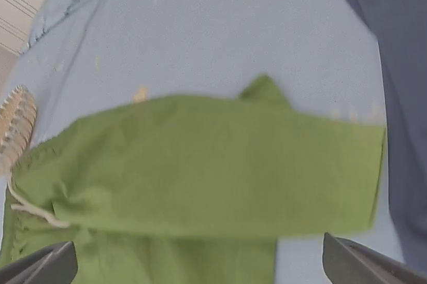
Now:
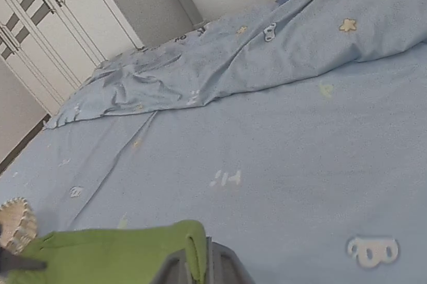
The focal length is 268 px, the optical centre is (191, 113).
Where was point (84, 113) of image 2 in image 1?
[50, 21]
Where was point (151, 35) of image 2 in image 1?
out of view
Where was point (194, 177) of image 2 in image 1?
[142, 4]
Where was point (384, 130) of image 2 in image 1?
out of view
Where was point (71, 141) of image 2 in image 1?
[46, 45]
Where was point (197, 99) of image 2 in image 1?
out of view
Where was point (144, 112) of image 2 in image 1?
out of view
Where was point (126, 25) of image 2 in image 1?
out of view
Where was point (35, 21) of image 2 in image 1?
out of view
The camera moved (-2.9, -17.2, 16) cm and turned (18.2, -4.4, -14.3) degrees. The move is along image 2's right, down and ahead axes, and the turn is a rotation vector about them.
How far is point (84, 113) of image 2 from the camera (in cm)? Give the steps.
In image 1: (50, 21)
Lens distortion: too large to triangulate
Depth ≈ 99.4 cm
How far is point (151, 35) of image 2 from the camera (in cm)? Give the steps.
In image 1: out of view, so can't triangulate
Depth ≈ 140.6 cm
